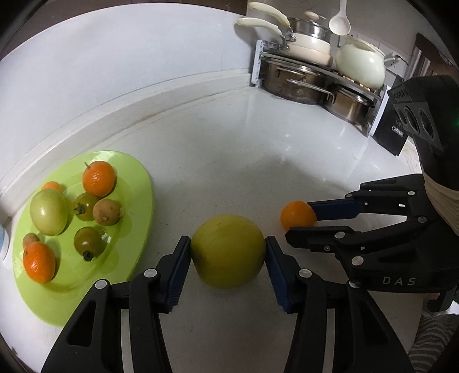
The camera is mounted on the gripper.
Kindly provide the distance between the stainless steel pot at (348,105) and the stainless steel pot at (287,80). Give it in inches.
Between the stainless steel pot at (348,105) and the stainless steel pot at (287,80), the distance is 7.9 inches.
